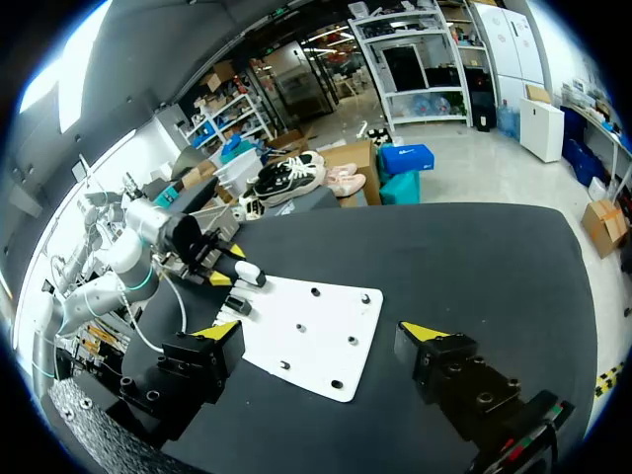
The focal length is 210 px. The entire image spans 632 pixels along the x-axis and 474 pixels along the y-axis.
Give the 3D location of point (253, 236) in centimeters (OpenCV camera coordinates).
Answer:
(-17.5, -3.0, 52.5)

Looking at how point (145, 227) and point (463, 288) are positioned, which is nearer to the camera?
point (463, 288)

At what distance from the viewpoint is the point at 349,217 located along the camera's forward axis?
42.0 centimetres

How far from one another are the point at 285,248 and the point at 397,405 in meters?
0.354

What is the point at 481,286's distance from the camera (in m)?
0.218

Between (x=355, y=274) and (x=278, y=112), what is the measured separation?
3.695 m

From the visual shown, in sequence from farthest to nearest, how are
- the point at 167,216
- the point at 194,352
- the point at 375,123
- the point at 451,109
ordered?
1. the point at 375,123
2. the point at 451,109
3. the point at 167,216
4. the point at 194,352

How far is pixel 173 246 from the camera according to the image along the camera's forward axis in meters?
0.317

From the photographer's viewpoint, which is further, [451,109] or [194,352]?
[451,109]

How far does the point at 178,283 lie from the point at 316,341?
530mm

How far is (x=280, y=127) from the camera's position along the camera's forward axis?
313.5 cm

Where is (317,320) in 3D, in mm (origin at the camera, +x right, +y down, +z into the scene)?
(-4, 104, 286)

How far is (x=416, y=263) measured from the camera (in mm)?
289

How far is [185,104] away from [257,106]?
2626mm

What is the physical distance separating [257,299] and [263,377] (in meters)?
0.144

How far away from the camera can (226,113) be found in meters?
3.083

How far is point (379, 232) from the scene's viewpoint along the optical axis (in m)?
0.361

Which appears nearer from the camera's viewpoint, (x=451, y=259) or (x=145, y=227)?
(x=451, y=259)

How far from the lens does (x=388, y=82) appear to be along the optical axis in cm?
203.4

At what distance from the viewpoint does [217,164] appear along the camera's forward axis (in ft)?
8.119

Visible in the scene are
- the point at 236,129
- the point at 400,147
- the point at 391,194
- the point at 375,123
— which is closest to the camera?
the point at 391,194

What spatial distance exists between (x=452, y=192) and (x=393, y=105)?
75.14 inches

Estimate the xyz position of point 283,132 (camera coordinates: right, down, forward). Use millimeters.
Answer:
(-661, -2090, 3327)
